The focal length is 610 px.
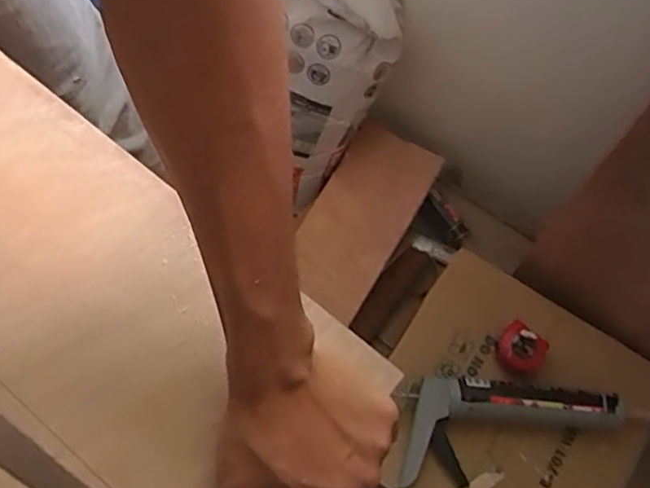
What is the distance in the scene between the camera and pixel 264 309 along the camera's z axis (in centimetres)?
30.9

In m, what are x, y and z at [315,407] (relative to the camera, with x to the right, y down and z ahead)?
(-0.005, 0.090, 0.335)

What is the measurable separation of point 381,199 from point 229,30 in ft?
2.750

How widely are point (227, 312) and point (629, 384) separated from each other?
28.17 inches

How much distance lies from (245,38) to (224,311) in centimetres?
14.0

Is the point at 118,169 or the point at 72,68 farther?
the point at 72,68

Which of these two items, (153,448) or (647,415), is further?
(647,415)

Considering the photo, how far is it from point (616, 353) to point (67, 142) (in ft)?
2.558

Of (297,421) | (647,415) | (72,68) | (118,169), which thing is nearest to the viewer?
(297,421)

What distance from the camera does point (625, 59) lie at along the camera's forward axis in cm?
64.0

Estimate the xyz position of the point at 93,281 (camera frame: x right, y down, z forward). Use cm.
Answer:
(-15.3, 2.5, 39.8)

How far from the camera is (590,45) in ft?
2.209

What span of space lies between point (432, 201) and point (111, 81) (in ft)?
2.079

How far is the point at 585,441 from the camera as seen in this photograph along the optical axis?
843 millimetres

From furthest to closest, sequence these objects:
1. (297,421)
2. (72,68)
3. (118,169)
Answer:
(72,68), (118,169), (297,421)

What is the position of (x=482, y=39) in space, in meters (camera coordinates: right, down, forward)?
(0.206, -0.267, 0.796)

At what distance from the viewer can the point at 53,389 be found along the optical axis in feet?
1.206

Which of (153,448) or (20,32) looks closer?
(153,448)

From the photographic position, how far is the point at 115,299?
1.294 ft

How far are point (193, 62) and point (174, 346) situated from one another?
7.91 inches

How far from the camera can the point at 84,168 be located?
1.393 feet

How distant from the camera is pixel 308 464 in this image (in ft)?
1.076

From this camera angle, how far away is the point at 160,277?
1.309ft
